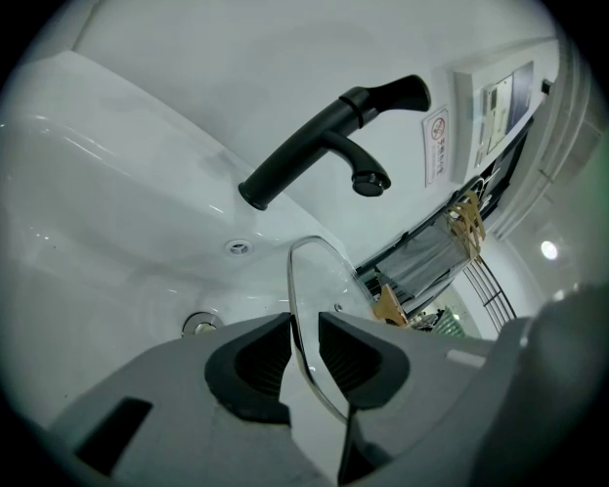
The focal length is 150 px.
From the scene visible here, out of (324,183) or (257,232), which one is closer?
(257,232)

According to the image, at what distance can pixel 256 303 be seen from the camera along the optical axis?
23.3cm

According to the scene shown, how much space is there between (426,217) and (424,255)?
385mm

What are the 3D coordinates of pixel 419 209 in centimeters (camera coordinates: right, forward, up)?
(45.5, 48.9, 13.2)

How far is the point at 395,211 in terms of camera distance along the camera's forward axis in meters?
0.450

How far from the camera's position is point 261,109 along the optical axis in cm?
16.8

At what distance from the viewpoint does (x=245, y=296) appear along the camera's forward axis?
222mm

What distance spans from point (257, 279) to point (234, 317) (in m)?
0.068

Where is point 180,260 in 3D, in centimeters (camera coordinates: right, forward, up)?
(-14.2, 13.9, -2.0)

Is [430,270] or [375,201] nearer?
[375,201]

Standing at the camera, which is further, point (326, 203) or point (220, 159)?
point (326, 203)

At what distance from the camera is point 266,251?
0.603ft

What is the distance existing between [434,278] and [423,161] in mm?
691

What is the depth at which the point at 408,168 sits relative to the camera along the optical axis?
335 millimetres

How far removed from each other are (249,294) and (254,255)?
88 mm

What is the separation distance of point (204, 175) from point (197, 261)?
9.7 cm

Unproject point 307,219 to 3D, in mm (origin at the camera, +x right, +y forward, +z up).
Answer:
(6, 298, 49)

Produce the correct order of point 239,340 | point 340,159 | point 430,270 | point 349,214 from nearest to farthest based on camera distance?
point 239,340 < point 340,159 < point 349,214 < point 430,270

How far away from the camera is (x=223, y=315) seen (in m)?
0.183

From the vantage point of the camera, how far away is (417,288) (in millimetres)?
716

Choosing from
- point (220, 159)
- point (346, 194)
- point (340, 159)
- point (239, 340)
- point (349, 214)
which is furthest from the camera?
point (349, 214)

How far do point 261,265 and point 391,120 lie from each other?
1.232 ft

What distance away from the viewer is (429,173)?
14.54 inches
